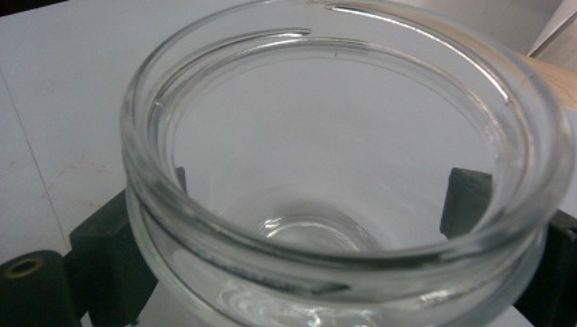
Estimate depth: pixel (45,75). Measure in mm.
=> 239 millimetres
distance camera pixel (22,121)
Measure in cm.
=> 20.4 centimetres
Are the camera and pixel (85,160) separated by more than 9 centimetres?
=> Yep
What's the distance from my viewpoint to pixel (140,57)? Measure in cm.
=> 25.6 centimetres
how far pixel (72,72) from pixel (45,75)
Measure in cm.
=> 2.1 centimetres
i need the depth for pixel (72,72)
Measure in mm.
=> 241 millimetres
